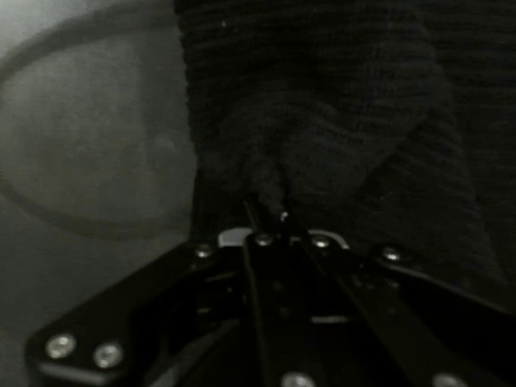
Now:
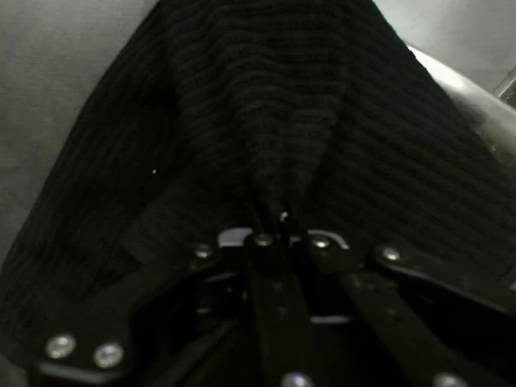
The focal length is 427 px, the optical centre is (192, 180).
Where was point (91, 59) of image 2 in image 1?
hidden
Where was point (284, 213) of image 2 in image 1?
on the gripper
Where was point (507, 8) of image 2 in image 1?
out of view
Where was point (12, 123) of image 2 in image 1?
[175, 203]
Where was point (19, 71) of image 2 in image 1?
[169, 145]
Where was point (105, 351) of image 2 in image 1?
on the gripper
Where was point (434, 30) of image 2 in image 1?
out of view
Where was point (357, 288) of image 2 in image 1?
on the gripper
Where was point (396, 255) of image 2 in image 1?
on the gripper
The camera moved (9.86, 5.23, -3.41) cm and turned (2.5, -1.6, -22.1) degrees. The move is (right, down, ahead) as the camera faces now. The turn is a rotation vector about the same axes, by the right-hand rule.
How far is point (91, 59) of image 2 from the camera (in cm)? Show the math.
Same point in image 1: hidden, so can't triangulate
Depth: about 23.4 cm
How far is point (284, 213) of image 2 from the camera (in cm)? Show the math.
Same point in image 1: it moves with the camera, so can't triangulate
Depth: about 15.1 cm
